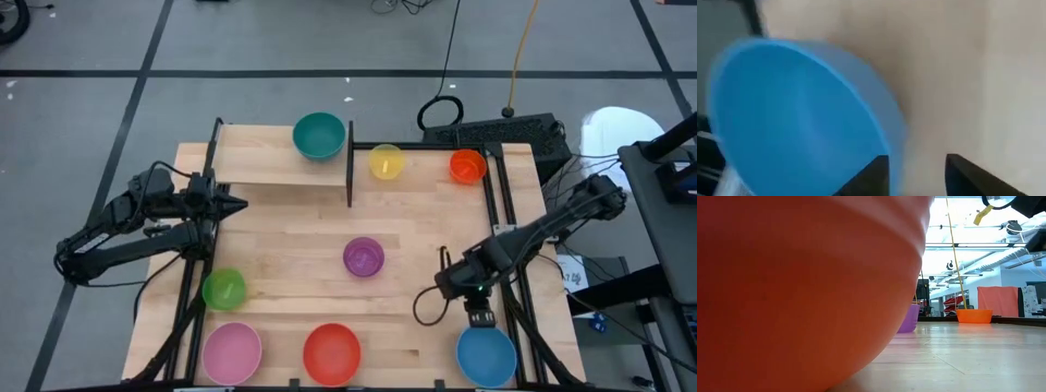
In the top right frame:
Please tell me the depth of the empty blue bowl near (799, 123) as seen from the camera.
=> 10.8 inches
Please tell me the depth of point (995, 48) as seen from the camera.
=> 7.3 inches
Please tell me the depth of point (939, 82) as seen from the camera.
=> 8.4 inches
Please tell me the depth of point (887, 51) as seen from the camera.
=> 8.8 inches
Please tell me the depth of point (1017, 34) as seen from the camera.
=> 7.0 inches
